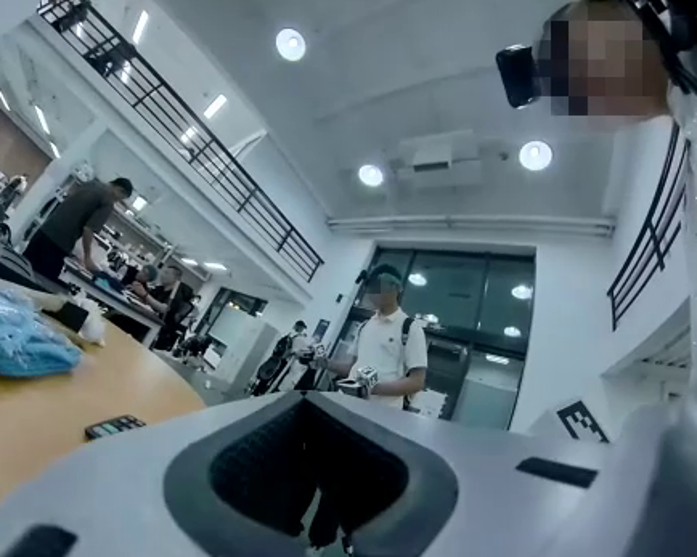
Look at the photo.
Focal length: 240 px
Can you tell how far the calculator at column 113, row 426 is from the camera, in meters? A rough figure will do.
0.21 m.
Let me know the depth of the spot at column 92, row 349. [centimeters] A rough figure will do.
The depth is 38 cm.
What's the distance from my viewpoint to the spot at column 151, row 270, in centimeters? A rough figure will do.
It's roughly 231 cm from the lens.
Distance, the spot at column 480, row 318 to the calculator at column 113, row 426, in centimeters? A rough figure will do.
My estimate is 515 cm.
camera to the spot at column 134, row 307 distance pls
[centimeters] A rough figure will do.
Roughly 127 cm from the viewpoint.
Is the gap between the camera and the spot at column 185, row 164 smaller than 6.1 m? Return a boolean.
True
